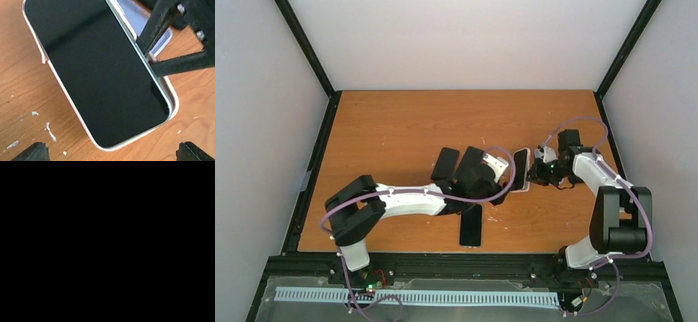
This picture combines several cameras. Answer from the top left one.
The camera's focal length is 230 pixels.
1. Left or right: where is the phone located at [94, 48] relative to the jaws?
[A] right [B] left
B
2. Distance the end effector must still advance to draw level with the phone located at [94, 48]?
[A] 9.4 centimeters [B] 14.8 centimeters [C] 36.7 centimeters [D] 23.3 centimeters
A
